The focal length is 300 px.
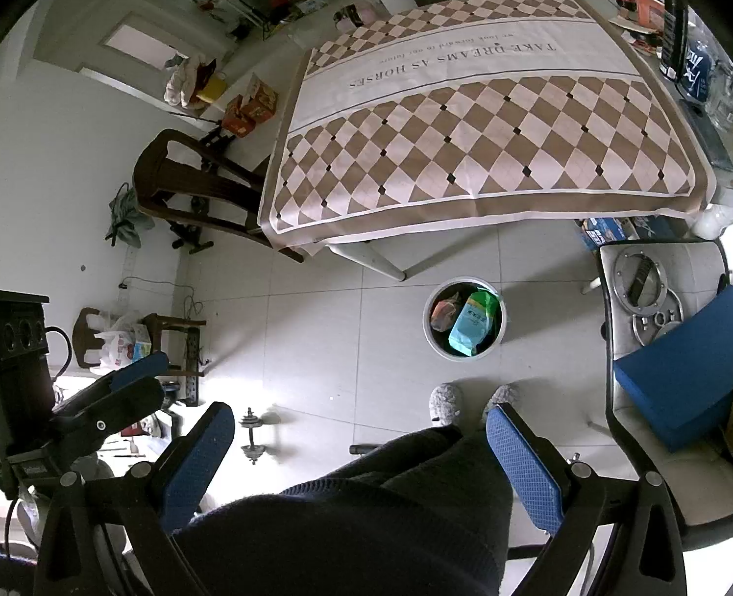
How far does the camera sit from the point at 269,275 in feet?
5.647

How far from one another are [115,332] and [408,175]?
6.717 ft

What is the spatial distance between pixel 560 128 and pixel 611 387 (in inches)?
21.08

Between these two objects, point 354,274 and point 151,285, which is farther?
point 151,285

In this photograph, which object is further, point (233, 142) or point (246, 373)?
point (233, 142)

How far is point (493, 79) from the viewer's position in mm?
451

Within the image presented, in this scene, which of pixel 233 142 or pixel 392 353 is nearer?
pixel 392 353

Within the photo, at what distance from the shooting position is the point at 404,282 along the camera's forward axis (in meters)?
1.263

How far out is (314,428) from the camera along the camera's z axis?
1364mm

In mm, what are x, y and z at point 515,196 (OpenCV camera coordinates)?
(236, -165, 424)

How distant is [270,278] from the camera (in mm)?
1711

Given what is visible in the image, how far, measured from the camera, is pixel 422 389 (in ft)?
3.747

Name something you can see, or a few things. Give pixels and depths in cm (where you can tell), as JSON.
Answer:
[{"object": "blue-green packet", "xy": [474, 320], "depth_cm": 79.1}, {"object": "dark wooden chair", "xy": [191, 182], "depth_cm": 107.4}, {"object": "white chair", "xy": [701, 485]}, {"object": "orange wrapper", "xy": [444, 314], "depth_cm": 90.8}, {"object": "brown checked cloth", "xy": [485, 118], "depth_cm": 45.3}]

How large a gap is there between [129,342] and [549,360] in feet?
7.639

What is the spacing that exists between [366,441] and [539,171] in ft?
3.921

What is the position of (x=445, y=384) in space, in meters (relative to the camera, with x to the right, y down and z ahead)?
(0.300, 0.325, 1.095)

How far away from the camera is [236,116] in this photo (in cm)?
213.4

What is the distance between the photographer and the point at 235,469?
1622mm
